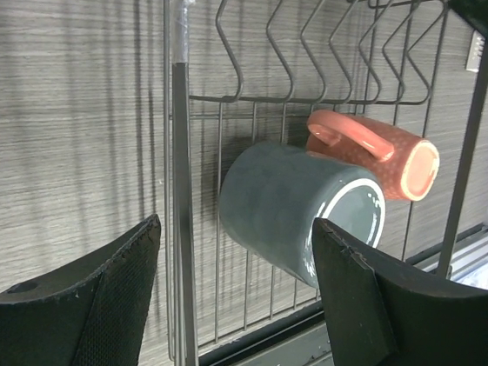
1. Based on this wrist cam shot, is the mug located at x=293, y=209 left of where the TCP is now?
No.
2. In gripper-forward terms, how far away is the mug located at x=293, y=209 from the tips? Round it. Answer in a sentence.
Measured along the approach axis, the fingertips are short of the mug located at x=293, y=209 by 3 centimeters.
